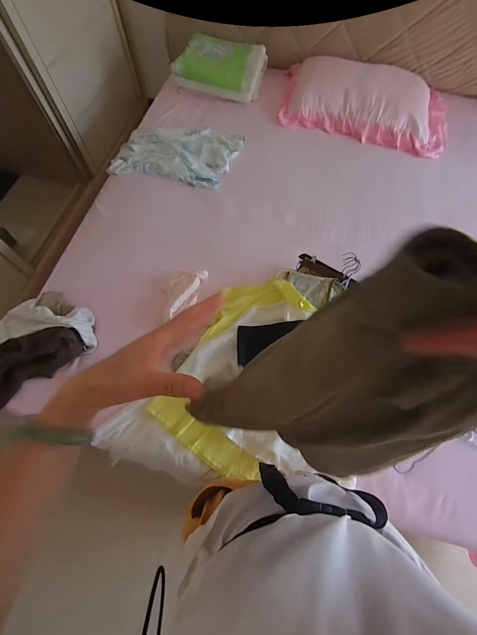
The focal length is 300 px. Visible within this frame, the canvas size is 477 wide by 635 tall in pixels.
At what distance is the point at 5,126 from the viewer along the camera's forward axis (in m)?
1.624

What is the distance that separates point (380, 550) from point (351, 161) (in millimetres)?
1399

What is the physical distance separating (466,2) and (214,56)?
109.7cm

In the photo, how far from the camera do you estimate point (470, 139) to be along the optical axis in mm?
1391

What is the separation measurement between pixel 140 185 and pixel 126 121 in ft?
3.495

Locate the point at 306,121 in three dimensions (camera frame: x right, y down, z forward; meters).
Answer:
(0.325, -0.937, 1.423)

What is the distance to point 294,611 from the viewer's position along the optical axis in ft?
0.661

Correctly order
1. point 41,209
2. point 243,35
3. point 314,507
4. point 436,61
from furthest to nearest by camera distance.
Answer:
point 41,209 → point 243,35 → point 436,61 → point 314,507

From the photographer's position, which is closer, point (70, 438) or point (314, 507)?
point (70, 438)

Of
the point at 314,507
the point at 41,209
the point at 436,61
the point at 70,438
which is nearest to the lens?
the point at 70,438

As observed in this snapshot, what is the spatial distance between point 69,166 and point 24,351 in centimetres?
138.2

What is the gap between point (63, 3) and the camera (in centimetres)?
134.8

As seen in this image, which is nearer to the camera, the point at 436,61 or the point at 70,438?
the point at 70,438

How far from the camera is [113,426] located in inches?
34.50

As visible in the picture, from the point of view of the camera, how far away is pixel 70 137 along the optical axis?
1.583 meters

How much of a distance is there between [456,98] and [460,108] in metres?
0.067

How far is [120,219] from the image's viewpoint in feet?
4.126

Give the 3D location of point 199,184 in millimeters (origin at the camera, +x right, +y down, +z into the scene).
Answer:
(-169, -571, 1276)

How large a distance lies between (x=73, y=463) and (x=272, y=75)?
201.0 centimetres

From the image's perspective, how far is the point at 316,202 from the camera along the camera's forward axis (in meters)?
1.236

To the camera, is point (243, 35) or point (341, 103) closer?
point (341, 103)

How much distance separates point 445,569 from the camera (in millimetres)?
1072

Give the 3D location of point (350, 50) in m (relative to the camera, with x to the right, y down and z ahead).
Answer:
(0.557, -1.323, 1.474)
